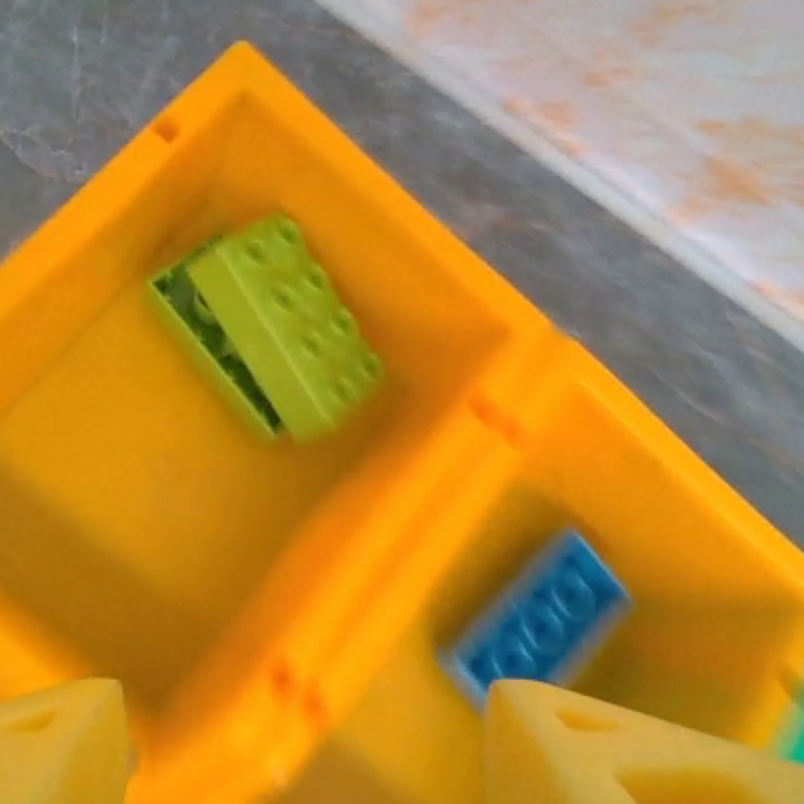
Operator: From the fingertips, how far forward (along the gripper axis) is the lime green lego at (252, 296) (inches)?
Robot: 6.3
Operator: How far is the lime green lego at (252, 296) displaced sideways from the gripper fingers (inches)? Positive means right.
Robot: -0.6
